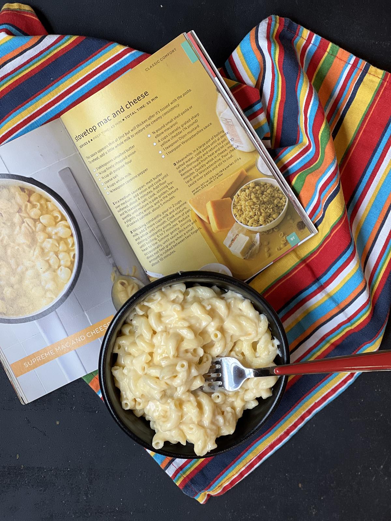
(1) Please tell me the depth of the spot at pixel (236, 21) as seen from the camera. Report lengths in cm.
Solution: 51.7 centimeters, roughly.
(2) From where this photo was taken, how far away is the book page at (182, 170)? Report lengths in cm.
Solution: About 50.1 centimeters from the camera.
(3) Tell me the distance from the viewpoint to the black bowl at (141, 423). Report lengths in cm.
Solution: Its depth is about 46.9 centimeters.
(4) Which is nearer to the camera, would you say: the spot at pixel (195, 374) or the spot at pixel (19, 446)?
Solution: Should be the spot at pixel (195, 374).
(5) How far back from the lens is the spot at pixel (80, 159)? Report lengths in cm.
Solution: Somewhere near 49.7 centimeters.
